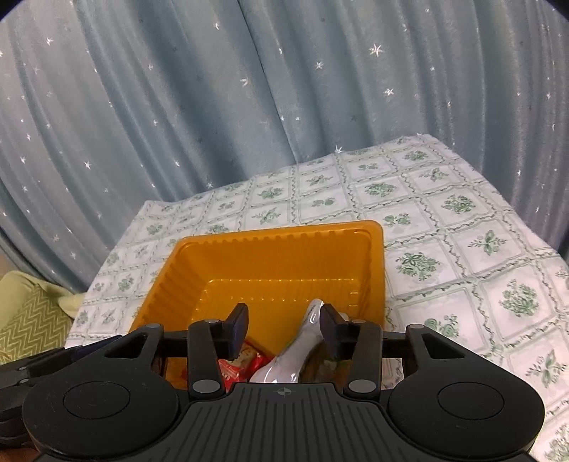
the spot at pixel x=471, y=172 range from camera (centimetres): 36.7
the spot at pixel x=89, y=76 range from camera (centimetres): 43.7
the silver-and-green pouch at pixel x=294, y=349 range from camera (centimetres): 24.1
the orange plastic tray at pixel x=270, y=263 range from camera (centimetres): 32.8
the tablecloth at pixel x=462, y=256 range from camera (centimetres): 26.8
